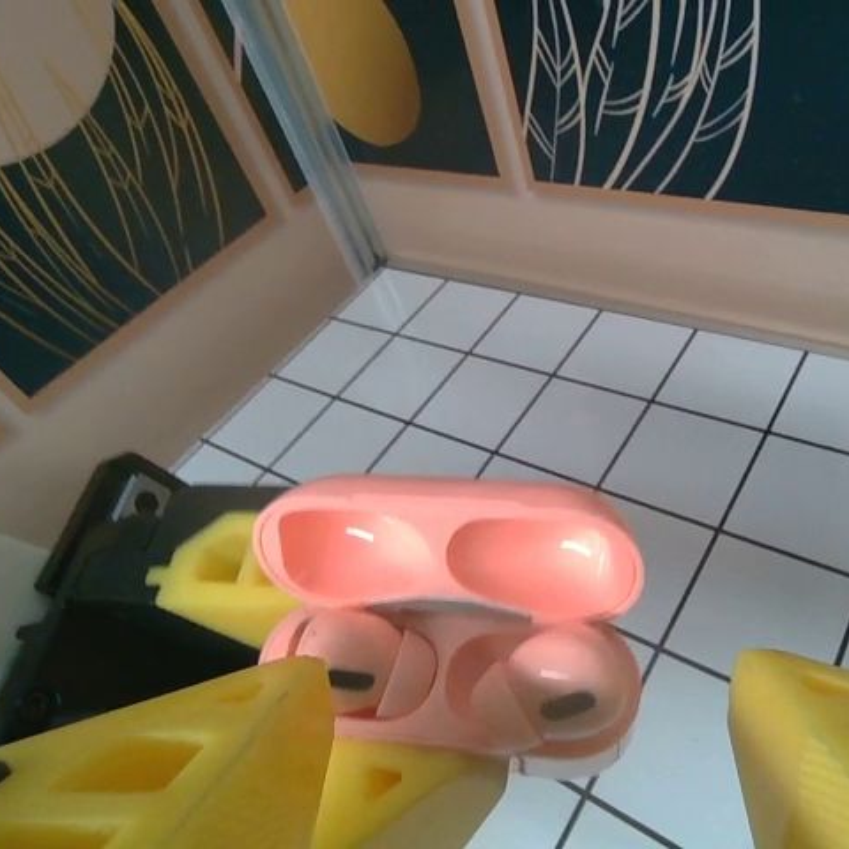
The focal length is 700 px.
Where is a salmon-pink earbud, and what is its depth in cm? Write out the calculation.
Pixel: (382, 667)
Edge pixels: (360, 711), (369, 613)
Span in the image = sqrt((369 - 360)^2 + (711 - 613)^2) = 98 px
Real span: about 1.4 cm
Depth = focal length * real span / span in the image = 700 * 1.4 / 98 = 10.0 cm
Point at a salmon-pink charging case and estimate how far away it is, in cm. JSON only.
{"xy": [536, 685], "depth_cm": 9.5}
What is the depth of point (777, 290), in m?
0.612
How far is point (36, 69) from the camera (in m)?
0.571
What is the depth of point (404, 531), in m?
0.106
